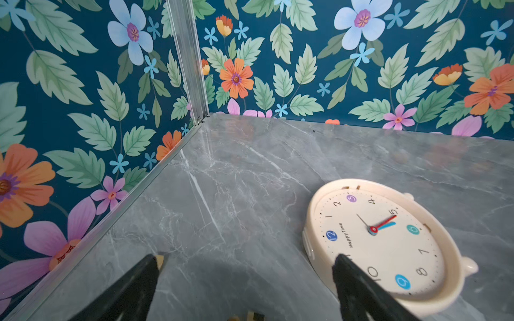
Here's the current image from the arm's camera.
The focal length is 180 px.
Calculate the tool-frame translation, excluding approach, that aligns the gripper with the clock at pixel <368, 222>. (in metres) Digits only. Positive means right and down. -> 0.125, 0.050
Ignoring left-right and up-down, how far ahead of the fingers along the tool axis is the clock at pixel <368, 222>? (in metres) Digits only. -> 0.078
